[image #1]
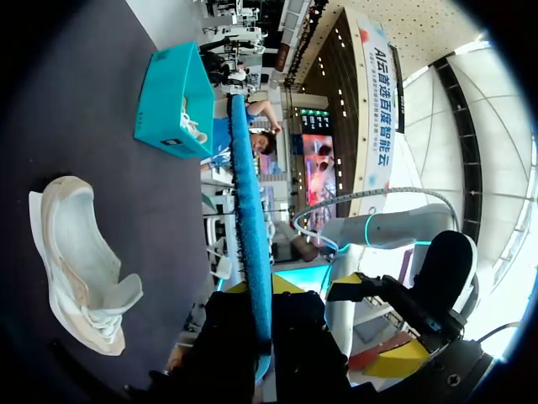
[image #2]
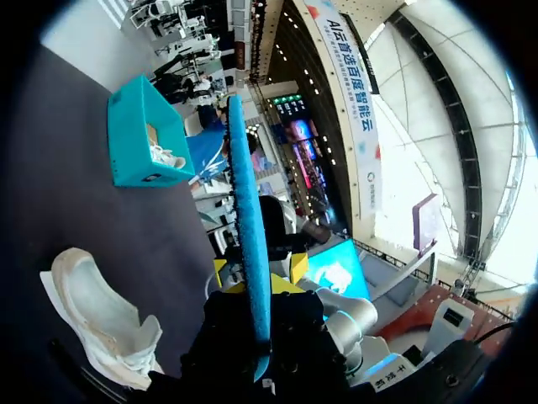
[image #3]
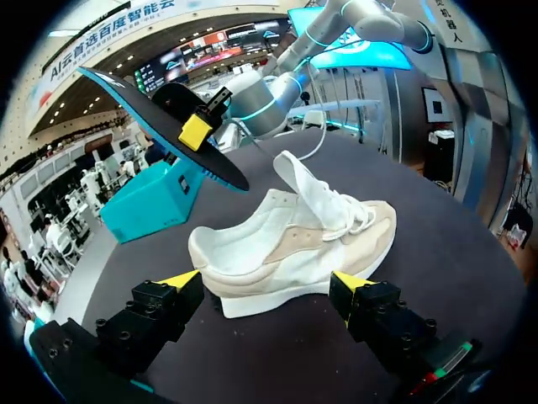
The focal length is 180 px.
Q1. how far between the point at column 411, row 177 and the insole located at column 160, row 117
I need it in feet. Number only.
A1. 1.7

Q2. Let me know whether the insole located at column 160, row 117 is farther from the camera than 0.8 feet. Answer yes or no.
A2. no

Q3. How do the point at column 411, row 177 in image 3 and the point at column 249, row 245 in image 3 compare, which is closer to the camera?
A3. point at column 249, row 245 in image 3

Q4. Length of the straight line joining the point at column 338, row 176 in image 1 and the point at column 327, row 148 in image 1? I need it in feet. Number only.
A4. 4.1

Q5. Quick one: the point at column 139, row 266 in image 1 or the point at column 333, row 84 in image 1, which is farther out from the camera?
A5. point at column 333, row 84 in image 1

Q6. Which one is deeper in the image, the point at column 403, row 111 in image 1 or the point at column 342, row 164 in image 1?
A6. point at column 342, row 164 in image 1

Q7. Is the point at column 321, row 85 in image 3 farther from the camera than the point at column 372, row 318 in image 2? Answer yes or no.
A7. yes

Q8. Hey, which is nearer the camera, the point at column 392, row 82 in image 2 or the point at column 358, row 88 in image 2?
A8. point at column 392, row 82 in image 2

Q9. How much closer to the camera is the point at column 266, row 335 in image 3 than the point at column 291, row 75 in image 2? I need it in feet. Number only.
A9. 20.3

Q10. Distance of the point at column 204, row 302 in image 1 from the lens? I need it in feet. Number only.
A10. 9.5

